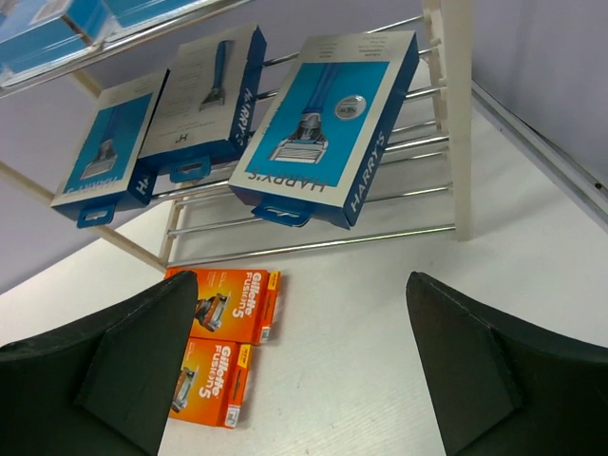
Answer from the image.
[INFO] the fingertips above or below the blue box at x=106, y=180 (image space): below
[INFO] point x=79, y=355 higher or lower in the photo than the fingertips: lower
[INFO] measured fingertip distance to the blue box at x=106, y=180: 13.0 inches
